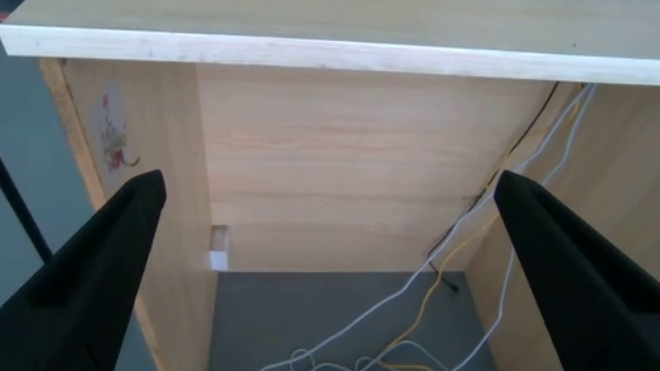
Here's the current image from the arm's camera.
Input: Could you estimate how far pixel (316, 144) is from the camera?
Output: 95.1 cm
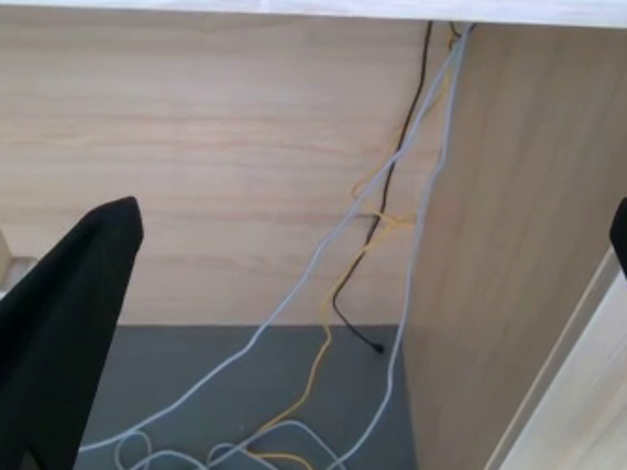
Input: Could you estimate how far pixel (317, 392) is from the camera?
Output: 121.5 cm
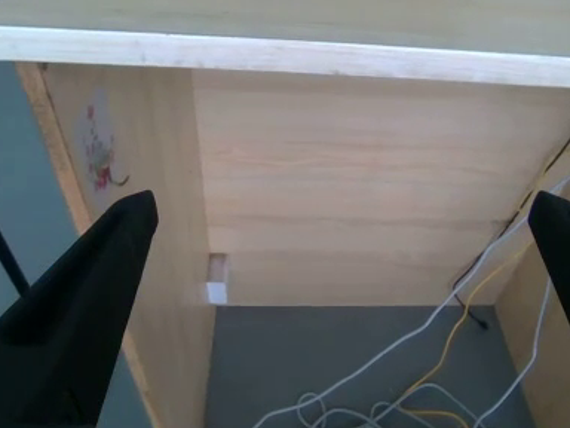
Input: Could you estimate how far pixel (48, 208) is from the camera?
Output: 159.4 cm
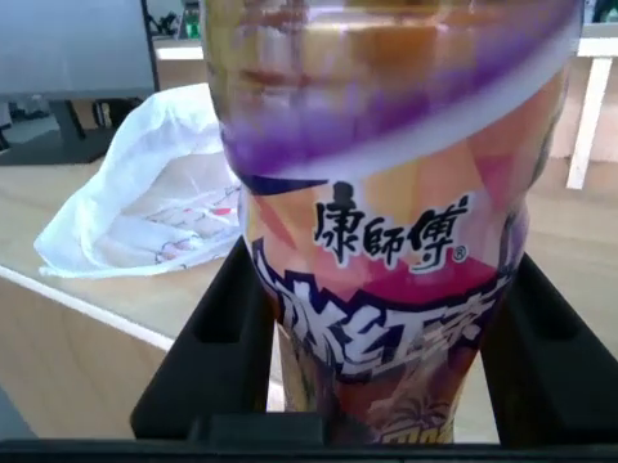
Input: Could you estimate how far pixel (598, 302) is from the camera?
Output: 34.0 cm
